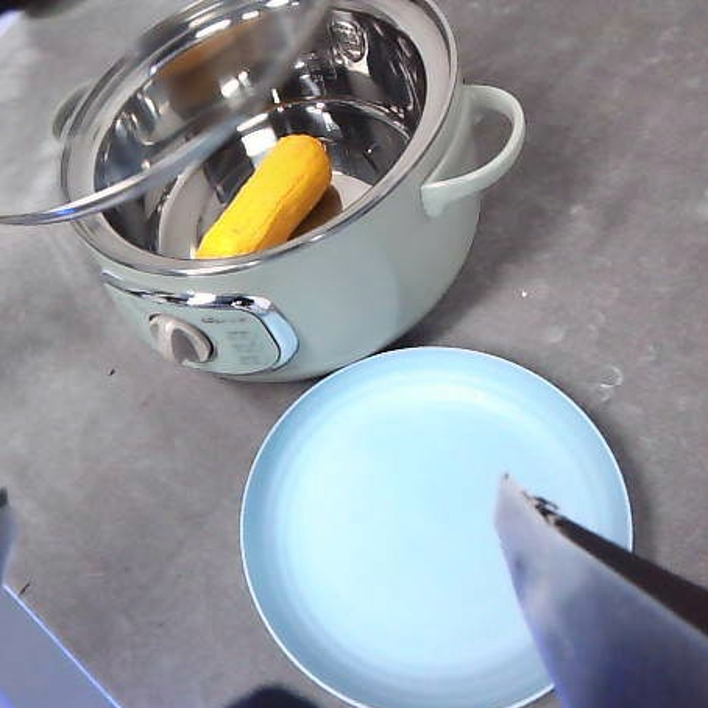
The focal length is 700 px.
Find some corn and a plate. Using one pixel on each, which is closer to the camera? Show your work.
Corn: pixel (292, 178), depth ≈ 43.4 cm
Plate: pixel (376, 568), depth ≈ 38.2 cm
Compare the depths: 38.2 < 43.4
Answer: plate
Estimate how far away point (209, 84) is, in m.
0.49
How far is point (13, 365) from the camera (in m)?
0.55
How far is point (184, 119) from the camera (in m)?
0.49
